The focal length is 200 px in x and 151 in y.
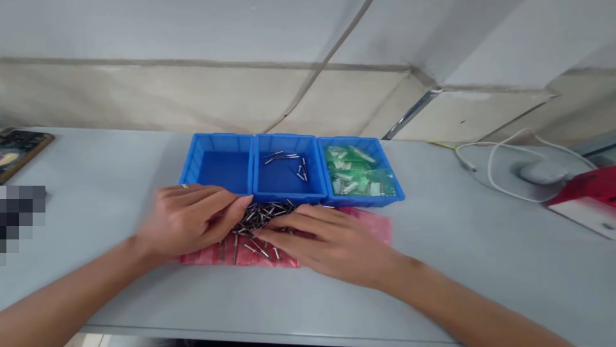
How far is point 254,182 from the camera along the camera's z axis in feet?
0.852

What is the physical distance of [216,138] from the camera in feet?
1.032

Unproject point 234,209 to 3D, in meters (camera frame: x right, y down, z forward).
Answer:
(-0.067, 0.044, 0.174)

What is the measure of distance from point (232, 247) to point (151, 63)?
0.406 meters

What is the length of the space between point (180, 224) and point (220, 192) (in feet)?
0.166

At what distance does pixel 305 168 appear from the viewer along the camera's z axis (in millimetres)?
351

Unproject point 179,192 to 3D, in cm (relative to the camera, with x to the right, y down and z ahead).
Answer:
(-11.6, 2.2, 16.1)

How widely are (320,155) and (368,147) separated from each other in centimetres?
10.3

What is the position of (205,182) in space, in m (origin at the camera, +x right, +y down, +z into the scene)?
(-0.165, 0.017, 0.299)

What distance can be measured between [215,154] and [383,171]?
27.2 cm

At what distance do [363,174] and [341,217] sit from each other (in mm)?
119

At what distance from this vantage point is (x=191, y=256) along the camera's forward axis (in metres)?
0.205

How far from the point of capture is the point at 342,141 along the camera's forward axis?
36.7 cm

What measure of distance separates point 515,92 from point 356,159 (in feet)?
0.896

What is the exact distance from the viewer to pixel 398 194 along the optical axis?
30.2 cm

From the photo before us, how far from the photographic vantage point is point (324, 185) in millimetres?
285

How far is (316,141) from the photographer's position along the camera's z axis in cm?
34.1

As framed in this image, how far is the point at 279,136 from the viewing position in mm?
335
